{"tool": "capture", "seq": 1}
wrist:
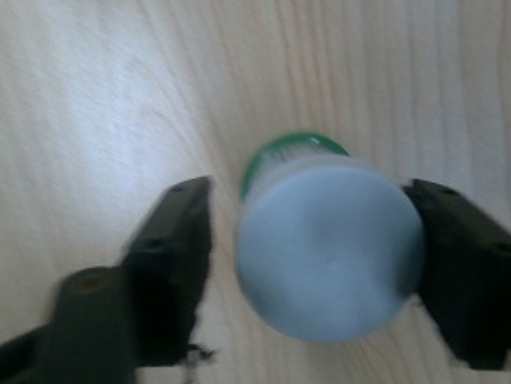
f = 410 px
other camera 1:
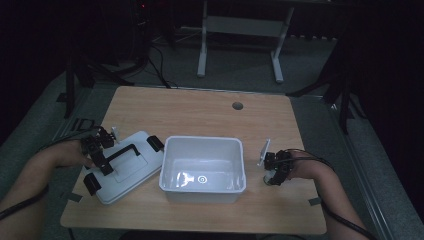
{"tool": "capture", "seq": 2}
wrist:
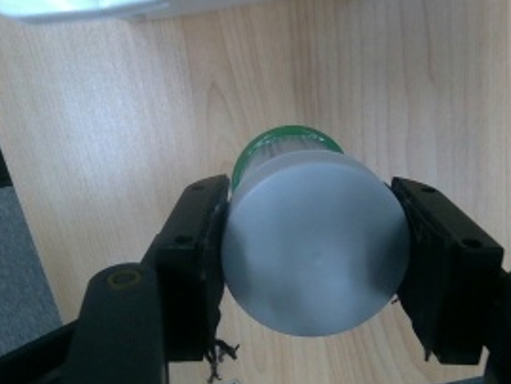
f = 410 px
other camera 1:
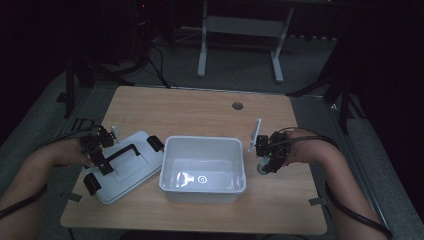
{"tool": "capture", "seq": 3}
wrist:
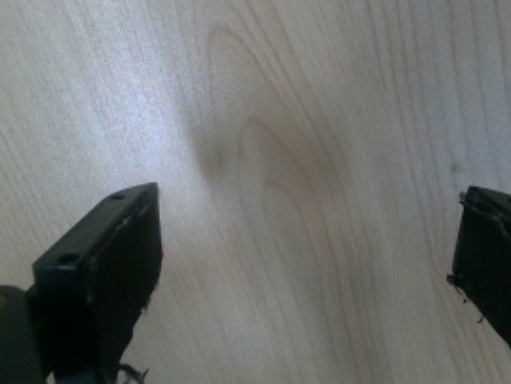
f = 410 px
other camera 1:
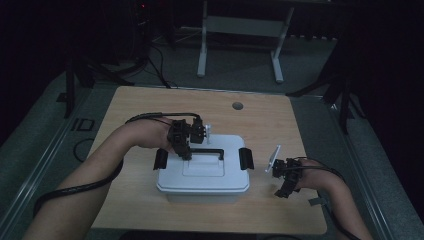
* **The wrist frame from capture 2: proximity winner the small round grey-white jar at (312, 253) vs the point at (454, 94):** the small round grey-white jar at (312, 253)
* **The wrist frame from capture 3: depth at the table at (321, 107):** 13.3 centimeters
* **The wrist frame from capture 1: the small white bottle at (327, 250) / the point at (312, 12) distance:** 7.7 centimeters
